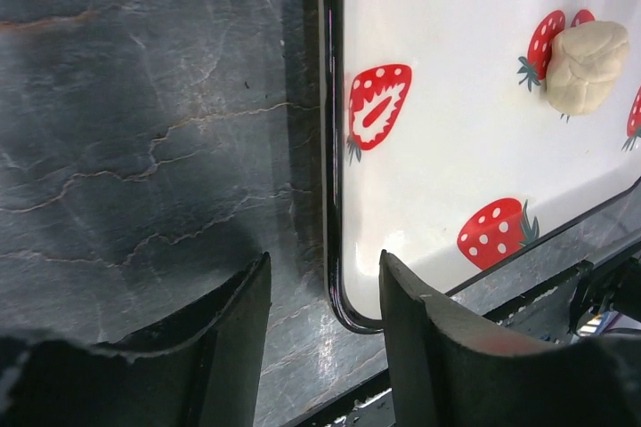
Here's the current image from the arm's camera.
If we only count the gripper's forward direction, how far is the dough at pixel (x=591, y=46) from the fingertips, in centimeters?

Approx. 10.9 cm.

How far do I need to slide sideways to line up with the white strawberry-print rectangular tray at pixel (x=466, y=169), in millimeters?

Right by 74 mm.

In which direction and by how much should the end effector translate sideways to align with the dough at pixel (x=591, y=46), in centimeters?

Right by 13.7 cm.

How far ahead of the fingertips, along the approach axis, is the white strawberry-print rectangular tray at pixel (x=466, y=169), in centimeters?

Approx. 6.6 cm.

